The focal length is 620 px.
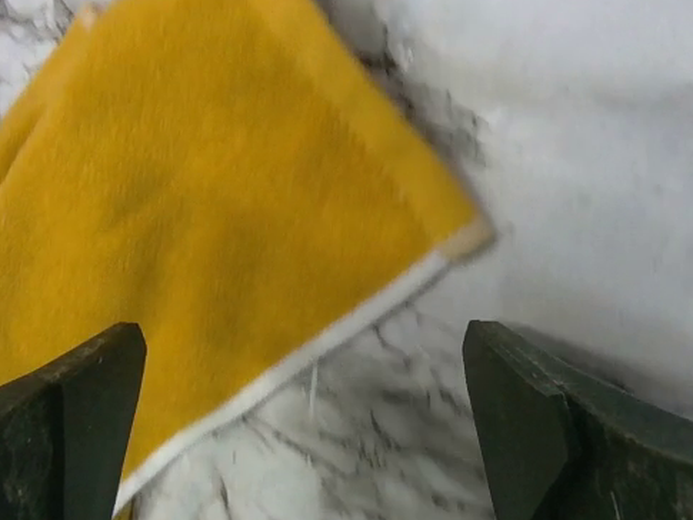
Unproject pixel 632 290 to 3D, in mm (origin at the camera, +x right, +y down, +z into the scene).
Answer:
(63, 7, 138)

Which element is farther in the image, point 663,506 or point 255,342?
point 255,342

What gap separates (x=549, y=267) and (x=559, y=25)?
0.056 metres

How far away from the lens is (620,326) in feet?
0.458

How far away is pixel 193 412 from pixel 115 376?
7.6cm

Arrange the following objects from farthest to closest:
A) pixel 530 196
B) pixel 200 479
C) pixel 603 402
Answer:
pixel 200 479, pixel 530 196, pixel 603 402

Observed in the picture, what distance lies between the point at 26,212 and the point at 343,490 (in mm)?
126

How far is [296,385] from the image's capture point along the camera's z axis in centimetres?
18.5

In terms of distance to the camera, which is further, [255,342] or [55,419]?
[255,342]

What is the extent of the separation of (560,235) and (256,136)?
8.3cm

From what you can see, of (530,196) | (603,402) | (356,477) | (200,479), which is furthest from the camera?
(200,479)

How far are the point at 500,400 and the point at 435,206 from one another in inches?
2.13

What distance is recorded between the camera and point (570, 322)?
0.145 m

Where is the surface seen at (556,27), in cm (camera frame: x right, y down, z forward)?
(4.8, -5.3, 14.3)

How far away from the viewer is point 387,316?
0.552ft

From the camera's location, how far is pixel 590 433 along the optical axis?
3.27 inches

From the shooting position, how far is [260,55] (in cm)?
15.9

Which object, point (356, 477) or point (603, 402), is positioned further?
point (356, 477)

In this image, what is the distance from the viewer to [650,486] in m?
0.067

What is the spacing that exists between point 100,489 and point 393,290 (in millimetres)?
85

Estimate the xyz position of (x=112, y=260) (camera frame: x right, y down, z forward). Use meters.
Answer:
(-0.071, 0.000, 0.187)

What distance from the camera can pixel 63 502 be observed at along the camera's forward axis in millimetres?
100

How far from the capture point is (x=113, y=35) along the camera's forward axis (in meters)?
0.166
